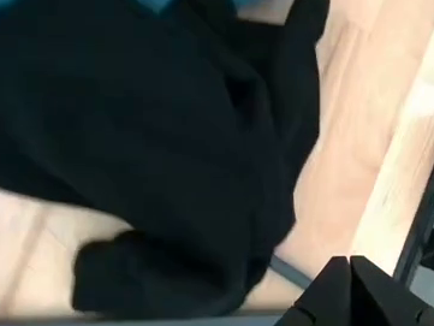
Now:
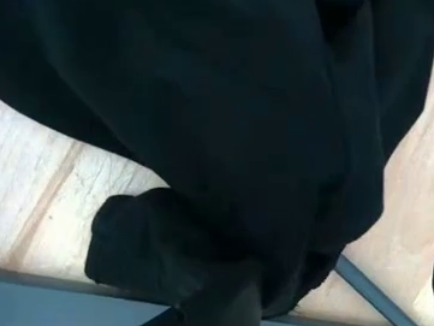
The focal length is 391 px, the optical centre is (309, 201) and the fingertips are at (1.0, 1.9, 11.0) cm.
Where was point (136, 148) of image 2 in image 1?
[104, 206]
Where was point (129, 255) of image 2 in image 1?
[111, 287]
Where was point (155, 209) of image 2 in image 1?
[130, 249]
